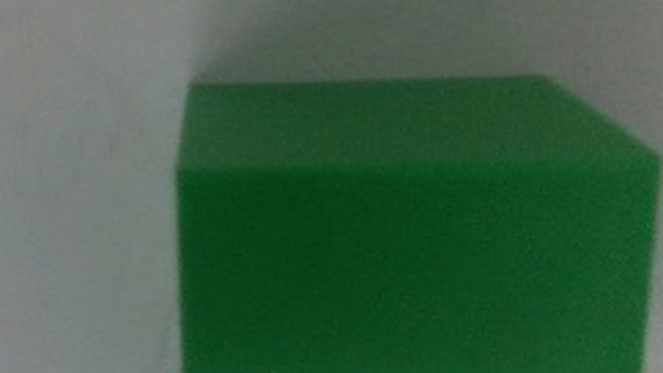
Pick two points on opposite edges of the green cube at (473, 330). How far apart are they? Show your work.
Physical span: about 4.9 cm
Edges: (183, 336), (646, 328)
Span in the image = sqrt((646 - 183)^2 + (336 - 328)^2) = 463 px
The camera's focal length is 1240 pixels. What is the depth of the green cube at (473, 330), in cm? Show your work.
Distance = focal length * physical span / span in the image = 1240 * 4.9 / 463 = 13.1 cm
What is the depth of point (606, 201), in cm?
12.7
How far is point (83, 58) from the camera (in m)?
0.167
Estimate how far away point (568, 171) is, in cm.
12.5
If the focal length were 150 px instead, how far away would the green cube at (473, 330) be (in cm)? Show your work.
Distance = focal length * physical span / span in the image = 150 * 4.9 / 463 = 1.6 cm
